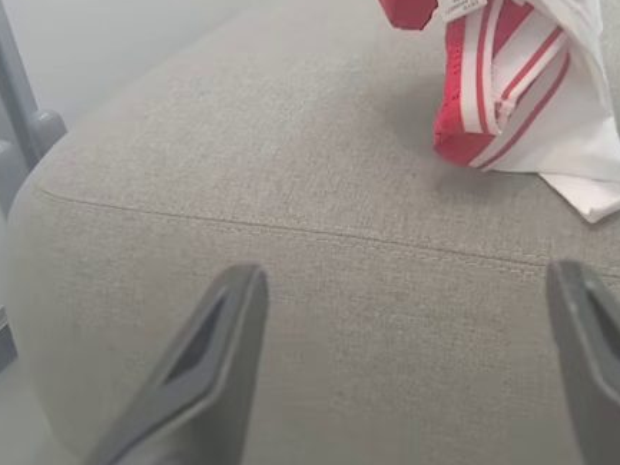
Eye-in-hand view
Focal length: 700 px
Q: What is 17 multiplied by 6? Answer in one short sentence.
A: 17 multiplied by 6 is 102.
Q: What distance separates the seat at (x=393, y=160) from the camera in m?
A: approximately 0.393m
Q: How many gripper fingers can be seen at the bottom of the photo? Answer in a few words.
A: Two gripper fingers.
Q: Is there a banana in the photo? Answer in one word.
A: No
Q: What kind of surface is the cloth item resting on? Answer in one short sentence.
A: It is resting on a padded surface covered in grey-beige fabric.
